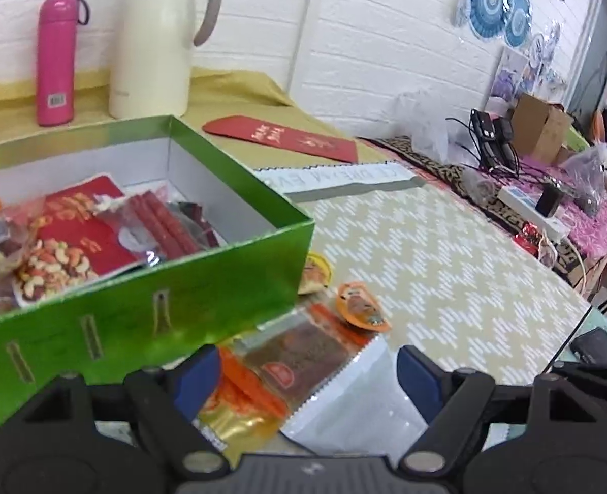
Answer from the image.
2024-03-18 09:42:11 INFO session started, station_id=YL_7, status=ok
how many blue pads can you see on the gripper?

there are two blue pads.

By how much does the camera's distance to the point at (594,150) exceed its distance to the point at (105,405)? Tell me briefly.

Estimated 86.5 centimeters.

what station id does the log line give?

the station id is YL_7.

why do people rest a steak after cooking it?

so it keeps its juices

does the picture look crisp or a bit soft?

it looks a bit soft and grainy.

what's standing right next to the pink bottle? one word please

jug

